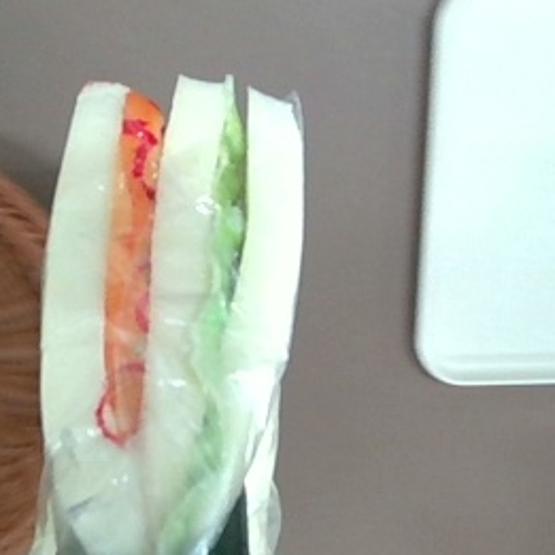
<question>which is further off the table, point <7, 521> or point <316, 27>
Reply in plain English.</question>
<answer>Of point <7, 521> and point <316, 27>, point <7, 521> is higher.</answer>
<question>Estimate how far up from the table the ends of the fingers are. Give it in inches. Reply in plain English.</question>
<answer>The tool tip's height over the table is 14.4 inches.</answer>
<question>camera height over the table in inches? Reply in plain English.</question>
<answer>The lens's height over the table is 20.3 inches.</answer>
